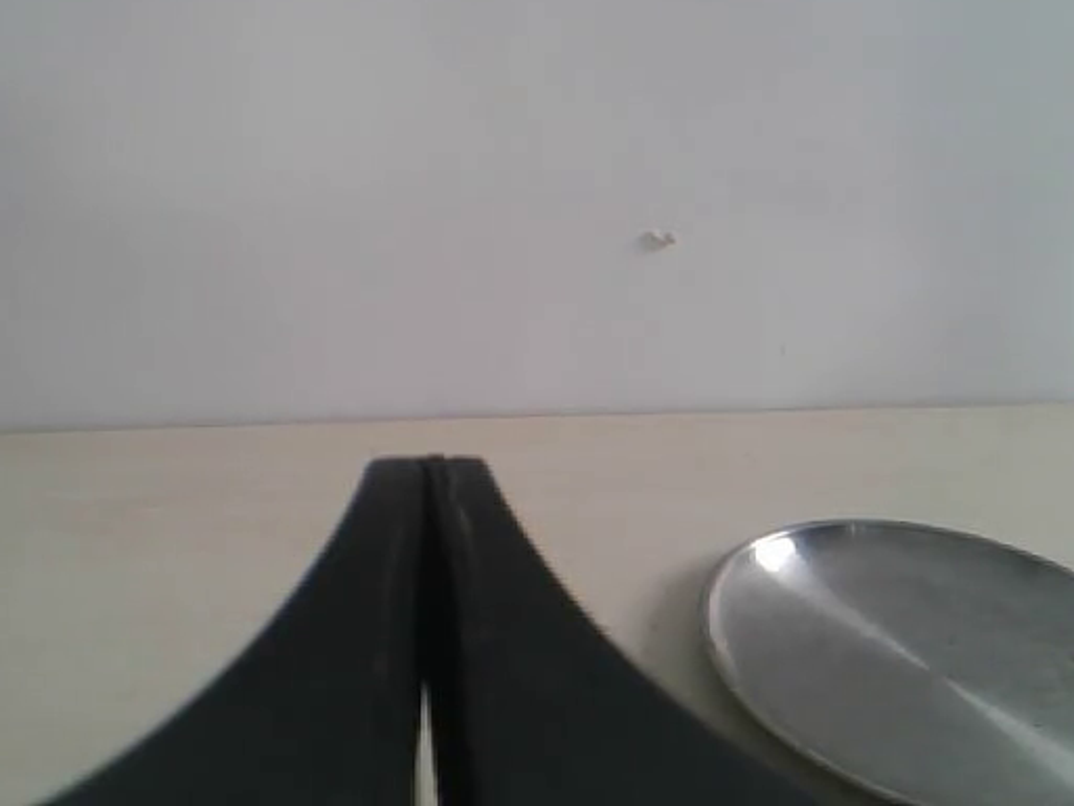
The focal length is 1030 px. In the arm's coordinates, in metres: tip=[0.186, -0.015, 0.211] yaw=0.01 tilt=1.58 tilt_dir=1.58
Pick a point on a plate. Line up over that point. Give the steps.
Plate: pixel (930, 647)
Where the gripper would land: below the picture
Error right in the picture ~ 0.213 m
Error up in the picture ~ 0.270 m
Picture right, in the arm's axes = (cos(yaw), sin(yaw)) = (cos(0.01), sin(0.01)) = (1.000, 0.010)
Picture up, in the arm's axes = (-sin(yaw), cos(yaw)) = (-0.010, 1.000)
Move = error right * picture right + error up * picture up = 0.213 * (1.000, 0.010) + 0.270 * (-0.010, 1.000) = (0.210, 0.272) m
Target = tip + move = (0.186, -0.015) + (0.210, 0.272) = (0.396, 0.257) m
Length of the move = sqrt(0.210**2 + 0.272**2) = 0.344 m
Lined up to begin with (within 0.02 m)? 0.344 >= 0.02, so no
